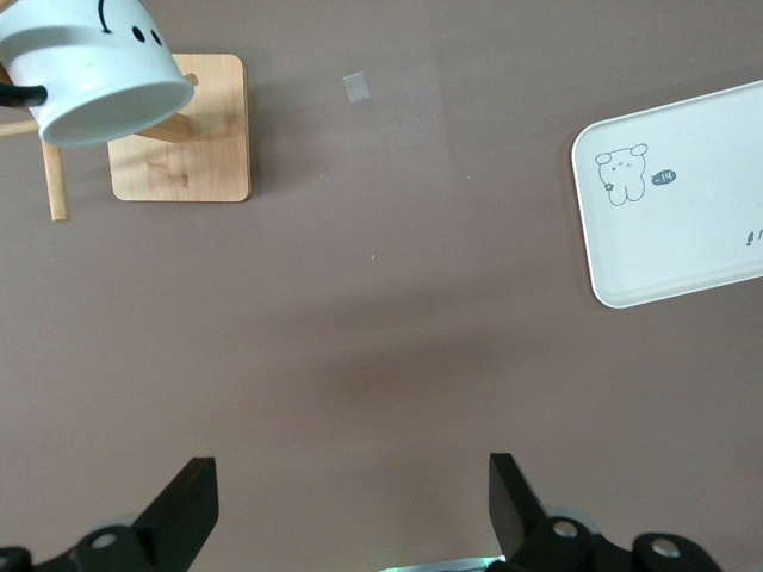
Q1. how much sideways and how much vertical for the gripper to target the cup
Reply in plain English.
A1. Move 0.146 m to the left and 0.174 m up to align with the cup.

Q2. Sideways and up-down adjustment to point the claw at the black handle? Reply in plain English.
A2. That's 0.173 m to the left and 0.156 m up.

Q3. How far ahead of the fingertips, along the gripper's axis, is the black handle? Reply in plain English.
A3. 0.083 m ahead.

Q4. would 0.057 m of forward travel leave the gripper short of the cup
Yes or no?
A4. yes

